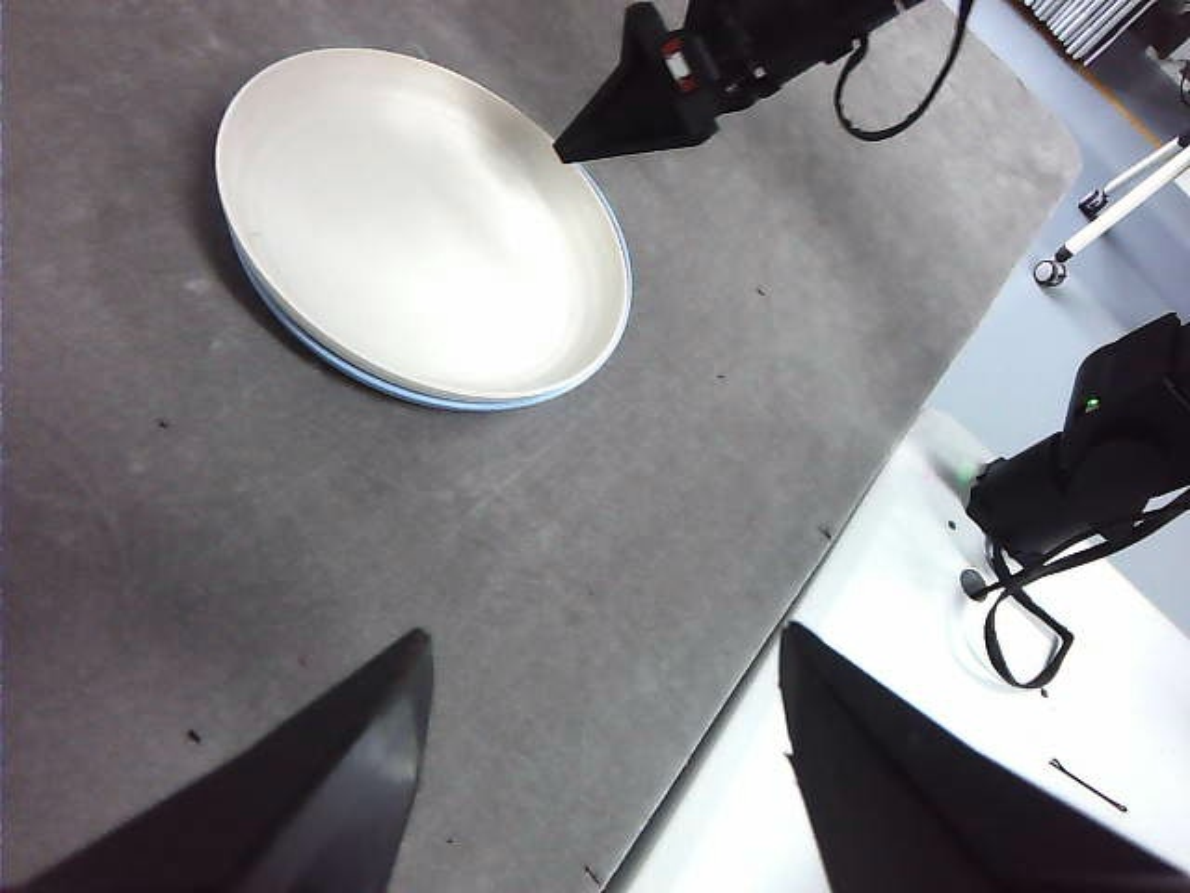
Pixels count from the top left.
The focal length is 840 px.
Any idea how wide the white plate @ 411,218 is? [cm] Leave out the unit.
20.7
Depth estimate for the white plate @ 411,218, please. [cm] Leave out the unit.
43.6
